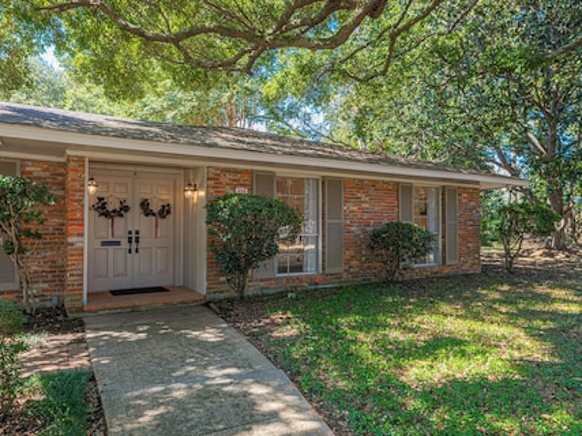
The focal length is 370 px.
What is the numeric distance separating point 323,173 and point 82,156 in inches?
170

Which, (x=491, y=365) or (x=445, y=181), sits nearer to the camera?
(x=491, y=365)

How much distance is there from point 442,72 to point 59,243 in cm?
1175

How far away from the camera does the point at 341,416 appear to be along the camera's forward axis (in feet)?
9.39

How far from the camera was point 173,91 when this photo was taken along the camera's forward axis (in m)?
16.2

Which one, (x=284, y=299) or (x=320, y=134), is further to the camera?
(x=320, y=134)

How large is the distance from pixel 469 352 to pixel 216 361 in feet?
9.19

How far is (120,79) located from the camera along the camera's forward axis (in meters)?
8.70

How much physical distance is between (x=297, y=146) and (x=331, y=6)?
8.64 ft

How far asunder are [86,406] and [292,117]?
1885 centimetres

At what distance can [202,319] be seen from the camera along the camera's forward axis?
5216 mm

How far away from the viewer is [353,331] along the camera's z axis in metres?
4.83

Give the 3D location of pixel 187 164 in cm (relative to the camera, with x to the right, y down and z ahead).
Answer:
(-179, -92, 613)

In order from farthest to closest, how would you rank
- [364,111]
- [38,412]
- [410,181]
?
[364,111] > [410,181] > [38,412]

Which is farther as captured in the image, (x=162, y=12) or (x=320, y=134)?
(x=320, y=134)

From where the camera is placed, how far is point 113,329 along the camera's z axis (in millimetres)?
4619

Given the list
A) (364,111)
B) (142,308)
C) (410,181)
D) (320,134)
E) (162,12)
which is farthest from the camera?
(320,134)

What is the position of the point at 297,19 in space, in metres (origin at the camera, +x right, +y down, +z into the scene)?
(0.11, -4.22, 7.83)

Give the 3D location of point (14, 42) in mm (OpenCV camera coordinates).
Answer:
(-6062, -3835, 7486)

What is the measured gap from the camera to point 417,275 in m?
8.89

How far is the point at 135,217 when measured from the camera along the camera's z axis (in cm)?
653

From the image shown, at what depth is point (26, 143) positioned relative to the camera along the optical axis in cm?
470

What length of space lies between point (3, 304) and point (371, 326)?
4176mm
